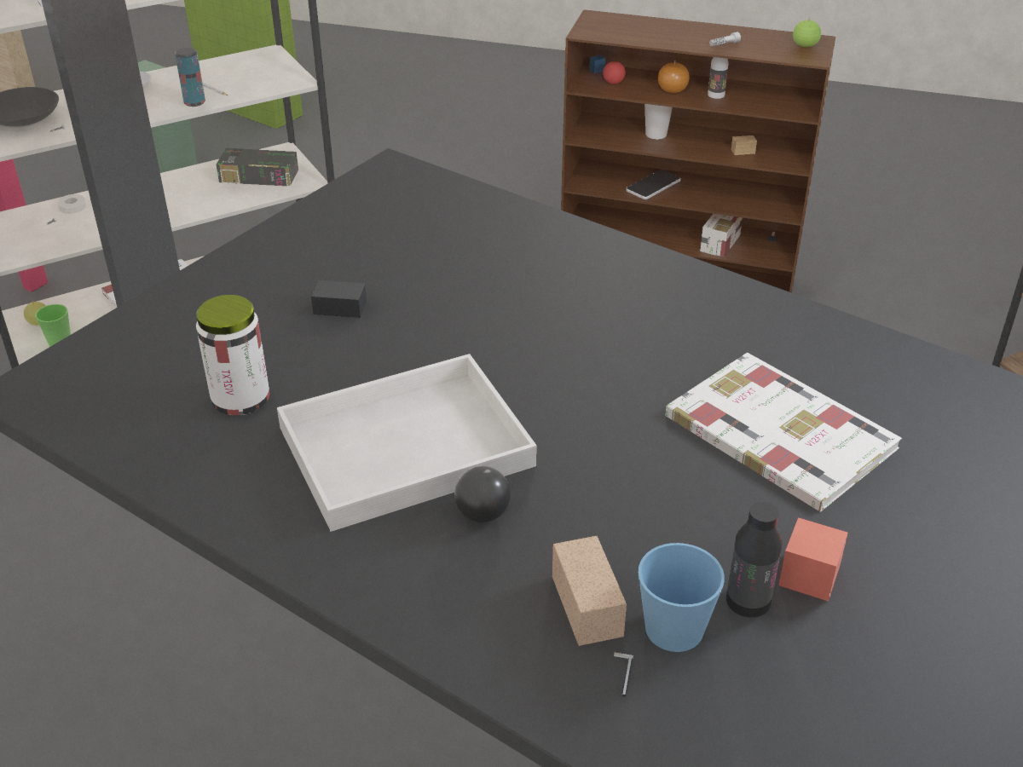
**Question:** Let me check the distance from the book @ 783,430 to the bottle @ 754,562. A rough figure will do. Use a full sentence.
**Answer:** Going straight from the book @ 783,430 to the bottle @ 754,562 covers 32 centimeters.

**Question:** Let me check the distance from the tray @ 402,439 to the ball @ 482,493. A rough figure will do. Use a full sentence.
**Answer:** Going straight from the tray @ 402,439 to the ball @ 482,493 covers 20 centimeters.

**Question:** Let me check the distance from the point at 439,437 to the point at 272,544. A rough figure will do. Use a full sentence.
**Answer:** Going straight from the point at 439,437 to the point at 272,544 covers 27 centimeters.

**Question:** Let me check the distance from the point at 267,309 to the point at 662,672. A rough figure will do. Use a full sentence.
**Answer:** Going straight from the point at 267,309 to the point at 662,672 covers 85 centimeters.

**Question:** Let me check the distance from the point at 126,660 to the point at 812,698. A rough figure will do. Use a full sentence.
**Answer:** Going straight from the point at 126,660 to the point at 812,698 covers 159 centimeters.

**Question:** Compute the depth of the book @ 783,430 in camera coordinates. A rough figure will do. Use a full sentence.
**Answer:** The distance between the lens and the book @ 783,430 is 156 centimeters.

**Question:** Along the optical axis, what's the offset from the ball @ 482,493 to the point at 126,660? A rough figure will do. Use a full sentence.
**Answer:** The depth gap between the ball @ 482,493 and the farther point at 126,660 is 99 centimeters.

